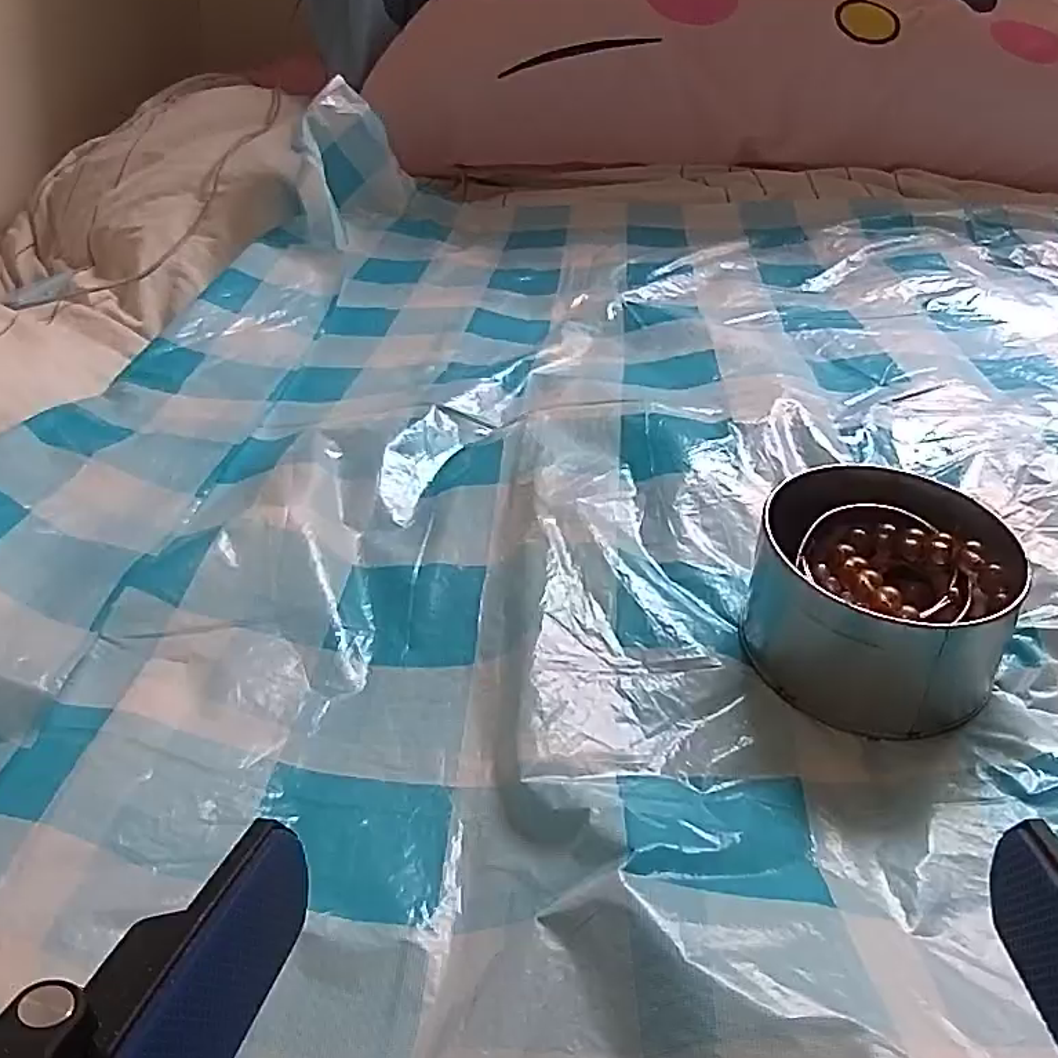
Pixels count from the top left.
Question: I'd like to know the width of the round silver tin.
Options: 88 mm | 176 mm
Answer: 88 mm

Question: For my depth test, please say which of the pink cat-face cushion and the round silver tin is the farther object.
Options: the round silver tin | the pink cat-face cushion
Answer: the pink cat-face cushion

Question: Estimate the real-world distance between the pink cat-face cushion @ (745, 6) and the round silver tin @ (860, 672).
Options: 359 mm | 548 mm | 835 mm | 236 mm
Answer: 835 mm

